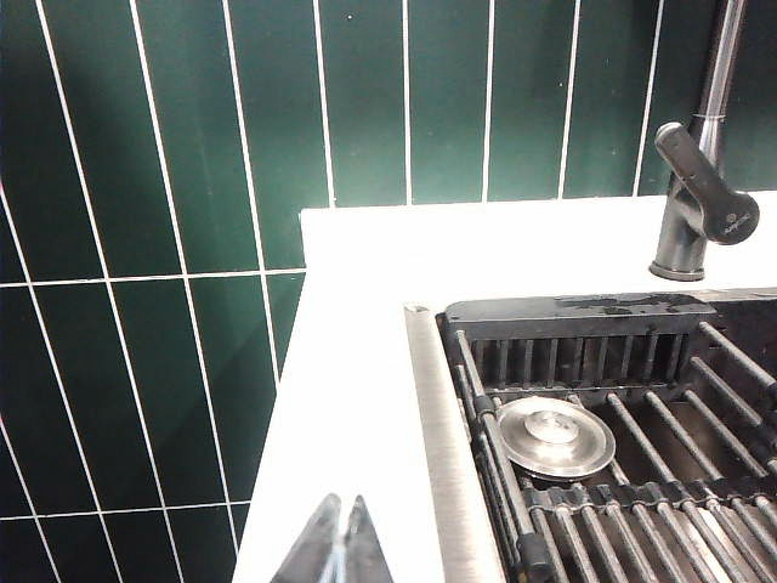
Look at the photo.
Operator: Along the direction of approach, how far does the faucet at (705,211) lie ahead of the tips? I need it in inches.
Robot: 13.5 in
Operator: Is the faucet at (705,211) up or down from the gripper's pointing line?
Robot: down
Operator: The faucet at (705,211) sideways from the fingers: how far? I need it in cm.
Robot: 24.3 cm right
